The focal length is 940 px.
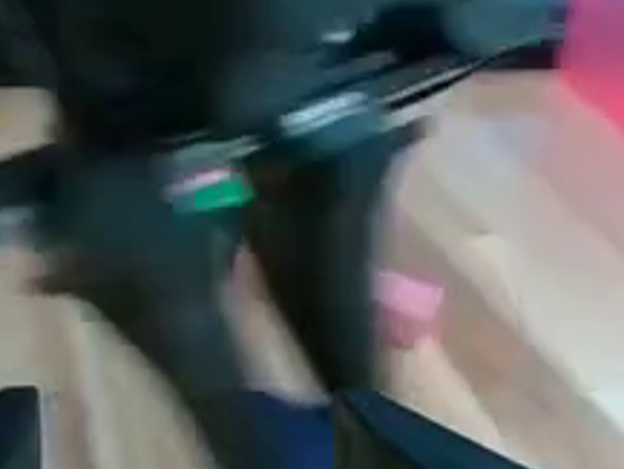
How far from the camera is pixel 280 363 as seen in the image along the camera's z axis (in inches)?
12.92

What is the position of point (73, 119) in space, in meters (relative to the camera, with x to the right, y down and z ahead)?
(-0.048, -0.023, 0.185)

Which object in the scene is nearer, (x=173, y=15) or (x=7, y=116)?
(x=173, y=15)

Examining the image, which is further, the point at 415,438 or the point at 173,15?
the point at 173,15

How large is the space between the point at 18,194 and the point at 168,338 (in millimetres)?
42

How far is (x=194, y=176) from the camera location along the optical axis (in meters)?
0.190

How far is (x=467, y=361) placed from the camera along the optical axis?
0.350m

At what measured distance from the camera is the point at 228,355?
19.6 centimetres

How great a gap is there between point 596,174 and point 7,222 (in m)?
0.376

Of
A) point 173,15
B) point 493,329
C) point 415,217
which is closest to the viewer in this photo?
point 173,15

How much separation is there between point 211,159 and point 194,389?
0.048 meters

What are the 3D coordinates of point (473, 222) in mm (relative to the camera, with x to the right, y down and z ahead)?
(68, -5, 435)

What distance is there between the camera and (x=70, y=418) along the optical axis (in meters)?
0.291

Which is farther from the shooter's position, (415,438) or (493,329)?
(493,329)

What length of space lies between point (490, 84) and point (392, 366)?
0.280 meters

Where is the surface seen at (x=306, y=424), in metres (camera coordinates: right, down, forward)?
(-0.002, 0.043, 0.217)

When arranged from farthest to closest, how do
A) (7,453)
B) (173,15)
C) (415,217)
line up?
1. (415,217)
2. (173,15)
3. (7,453)

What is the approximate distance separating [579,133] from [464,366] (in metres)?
0.226

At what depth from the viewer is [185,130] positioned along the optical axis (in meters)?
0.187

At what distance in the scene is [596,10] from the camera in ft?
1.808

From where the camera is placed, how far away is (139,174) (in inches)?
7.17

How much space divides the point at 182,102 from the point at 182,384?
59 mm

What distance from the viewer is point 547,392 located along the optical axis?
34.1cm
